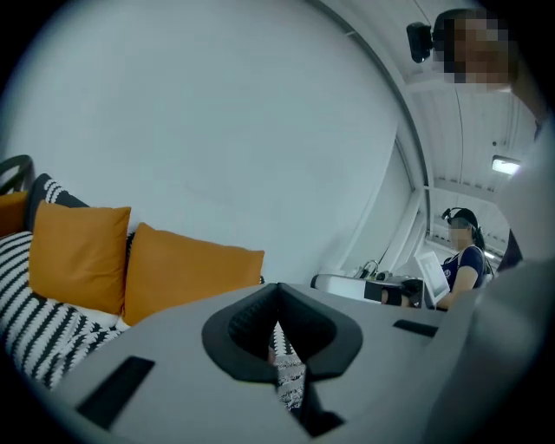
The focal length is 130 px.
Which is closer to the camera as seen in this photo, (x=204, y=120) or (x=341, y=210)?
(x=204, y=120)

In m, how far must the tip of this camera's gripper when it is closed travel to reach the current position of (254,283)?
0.486

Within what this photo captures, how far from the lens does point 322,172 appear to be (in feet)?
2.417

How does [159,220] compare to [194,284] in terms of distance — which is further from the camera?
[159,220]

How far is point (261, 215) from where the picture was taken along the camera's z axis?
0.663 meters

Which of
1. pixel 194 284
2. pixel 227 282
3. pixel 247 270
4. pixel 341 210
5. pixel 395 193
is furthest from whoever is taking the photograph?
pixel 395 193

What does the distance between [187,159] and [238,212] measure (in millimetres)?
333

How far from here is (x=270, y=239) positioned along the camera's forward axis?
0.720 metres

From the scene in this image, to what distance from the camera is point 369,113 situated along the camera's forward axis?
779 mm

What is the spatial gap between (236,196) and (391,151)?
1518mm

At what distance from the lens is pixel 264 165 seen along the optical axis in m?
0.606

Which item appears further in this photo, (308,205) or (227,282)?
(308,205)

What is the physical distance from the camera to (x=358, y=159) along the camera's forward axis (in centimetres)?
82.8

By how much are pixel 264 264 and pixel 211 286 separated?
35.4cm

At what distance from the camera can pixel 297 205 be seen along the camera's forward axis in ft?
2.391

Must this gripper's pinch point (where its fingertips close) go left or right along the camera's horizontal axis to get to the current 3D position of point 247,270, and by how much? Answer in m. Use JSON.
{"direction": "left", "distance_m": 0.135}

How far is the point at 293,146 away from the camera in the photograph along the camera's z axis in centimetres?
63.4

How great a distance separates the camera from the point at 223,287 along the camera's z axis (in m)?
0.459

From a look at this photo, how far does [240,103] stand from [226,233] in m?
0.630

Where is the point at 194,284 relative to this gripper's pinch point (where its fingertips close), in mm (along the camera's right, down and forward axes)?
(-313, 185, 302)

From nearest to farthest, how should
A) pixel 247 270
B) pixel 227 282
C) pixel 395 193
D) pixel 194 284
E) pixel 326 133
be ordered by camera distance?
pixel 194 284 → pixel 227 282 → pixel 247 270 → pixel 326 133 → pixel 395 193

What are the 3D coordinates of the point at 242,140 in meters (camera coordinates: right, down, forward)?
(-0.158, -0.366, 0.536)

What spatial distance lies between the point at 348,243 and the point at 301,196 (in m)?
0.639

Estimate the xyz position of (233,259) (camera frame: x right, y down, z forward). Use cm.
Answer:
(-18.2, 16.8, 52.5)

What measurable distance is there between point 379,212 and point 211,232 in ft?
6.139

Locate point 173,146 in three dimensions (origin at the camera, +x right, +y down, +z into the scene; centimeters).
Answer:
(-44.0, -31.6, 43.1)

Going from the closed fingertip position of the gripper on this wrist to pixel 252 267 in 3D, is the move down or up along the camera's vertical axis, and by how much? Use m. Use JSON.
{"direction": "down", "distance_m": 0.157}
